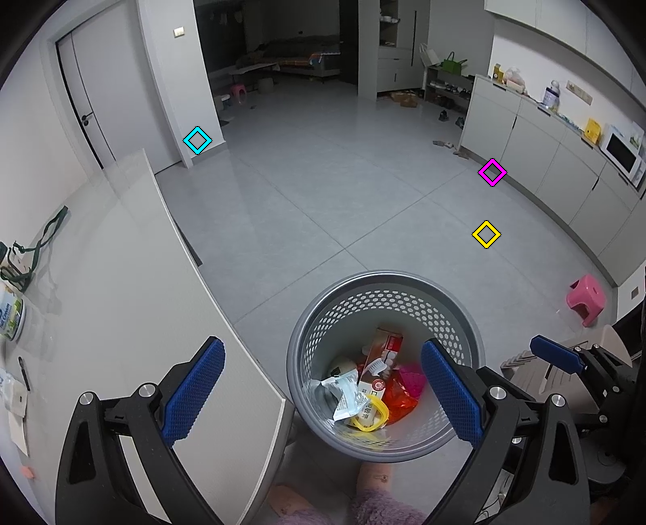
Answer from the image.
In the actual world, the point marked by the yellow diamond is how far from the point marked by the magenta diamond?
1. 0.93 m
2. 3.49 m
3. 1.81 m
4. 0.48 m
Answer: 1
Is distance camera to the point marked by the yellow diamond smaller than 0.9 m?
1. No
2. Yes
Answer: 1
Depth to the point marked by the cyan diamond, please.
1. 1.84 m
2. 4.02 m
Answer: 1
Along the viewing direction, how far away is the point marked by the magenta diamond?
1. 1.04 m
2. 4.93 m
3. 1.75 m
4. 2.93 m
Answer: 3
